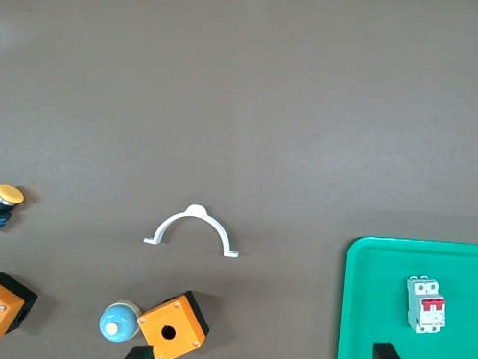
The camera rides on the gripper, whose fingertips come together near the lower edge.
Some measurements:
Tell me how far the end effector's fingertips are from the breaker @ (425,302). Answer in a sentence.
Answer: Measured from the fingertips, the breaker @ (425,302) is 42.7 centimetres away.
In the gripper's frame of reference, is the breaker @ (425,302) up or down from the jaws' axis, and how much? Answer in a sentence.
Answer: For the arm to point straight at the breaker @ (425,302), its up/down shift in the end effector's frame is 10.8 centimetres down.
